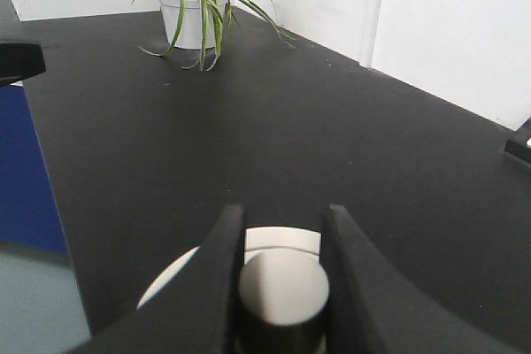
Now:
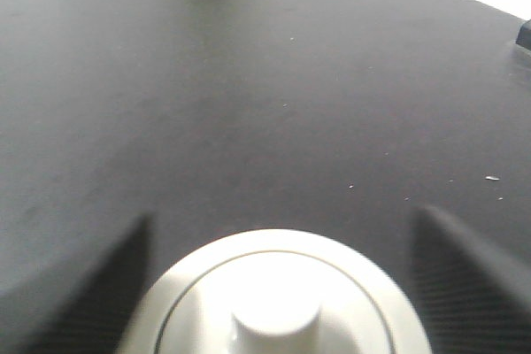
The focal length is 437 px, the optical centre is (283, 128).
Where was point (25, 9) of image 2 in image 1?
[107, 150]
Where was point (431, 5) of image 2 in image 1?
[426, 114]
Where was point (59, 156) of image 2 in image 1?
hidden
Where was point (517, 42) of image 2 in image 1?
[505, 150]
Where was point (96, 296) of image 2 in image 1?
on the gripper
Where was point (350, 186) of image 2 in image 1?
[476, 304]
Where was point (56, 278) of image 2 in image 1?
on the gripper
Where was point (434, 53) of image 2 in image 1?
[456, 167]
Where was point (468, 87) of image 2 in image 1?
[497, 199]
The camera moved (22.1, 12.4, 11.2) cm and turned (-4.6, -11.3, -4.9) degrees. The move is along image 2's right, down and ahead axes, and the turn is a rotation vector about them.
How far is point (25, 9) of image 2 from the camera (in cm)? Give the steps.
In image 1: (107, 150)
Lens distortion: small
Corrected for the turn = (107, 150) rotated by (4.6, 11.3, 4.9) degrees = (201, 104)
Shift in x = 201 - 25 = 176 px
Pixels from centre = 201 - 283 = -82 px
Depth = (focal length * move right - pixels from centre * move ahead) / shift = (437 * 22.1 - (-82) * 11.2) / 176 = (9657.7 - (-918.4)) / 176 = 10576.1 / 176 = 60.1 cm
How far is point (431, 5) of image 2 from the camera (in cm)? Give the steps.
In image 1: (426, 114)
Lens distortion: small
Corrected for the turn = (426, 114) rotated by (4.6, 11.3, 4.9) degrees = (533, 93)
Shift in x = 533 - 431 = 102 px
Pixels from centre = 533 - 283 = 250 px
Depth = (focal length * move right - pixels from centre * move ahead) / shift = (437 * 22.1 - 250 * 11.2) / 102 = (9657.7 - 2800) / 102 = 6857.7 / 102 = 67.2 cm
